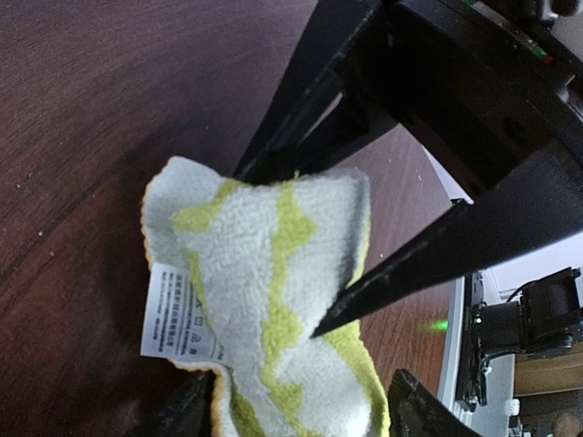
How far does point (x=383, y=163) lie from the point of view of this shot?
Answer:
24.2 cm
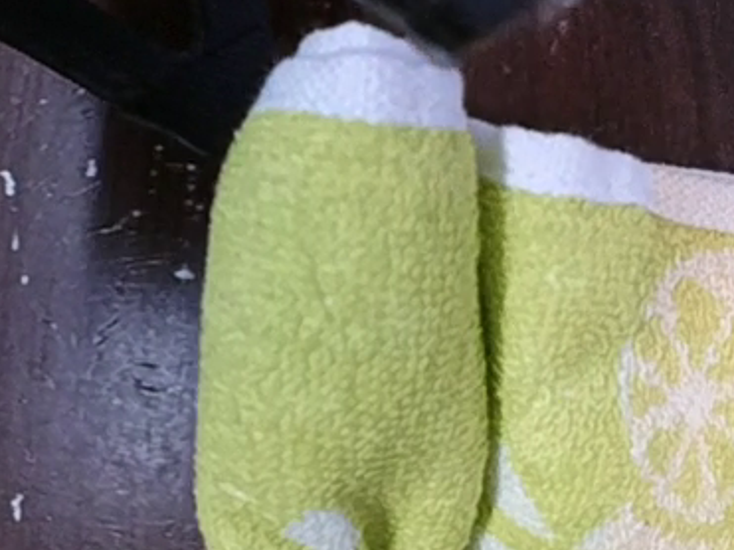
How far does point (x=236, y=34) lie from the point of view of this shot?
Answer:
9.1 cm
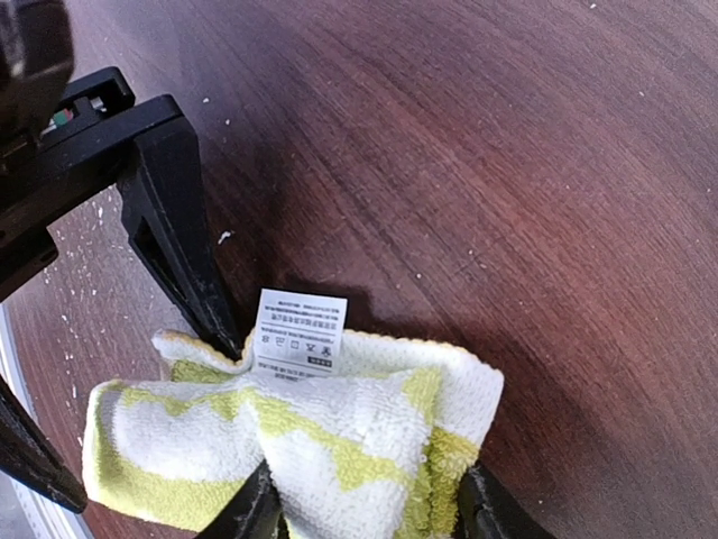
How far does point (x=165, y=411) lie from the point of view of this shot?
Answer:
9.6 cm
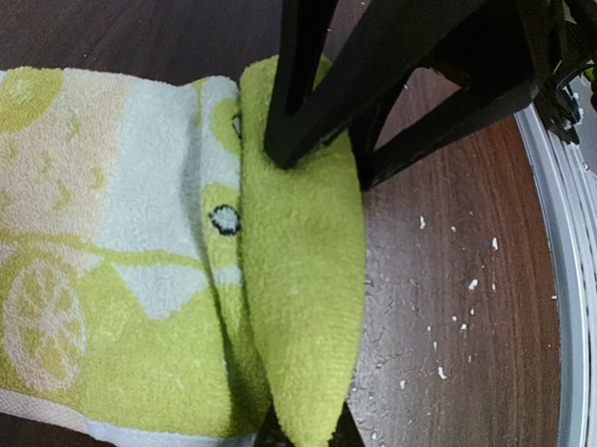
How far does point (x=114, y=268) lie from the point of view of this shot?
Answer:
8.2 cm
